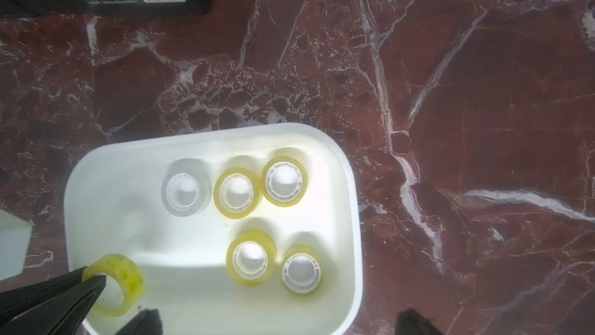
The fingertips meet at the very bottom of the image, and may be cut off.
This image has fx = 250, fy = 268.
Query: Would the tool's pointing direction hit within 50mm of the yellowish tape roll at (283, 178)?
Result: Yes
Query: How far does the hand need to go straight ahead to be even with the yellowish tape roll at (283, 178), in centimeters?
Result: 15.7cm
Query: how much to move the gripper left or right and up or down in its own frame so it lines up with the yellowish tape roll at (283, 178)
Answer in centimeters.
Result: Right by 0.5cm, then down by 2.0cm
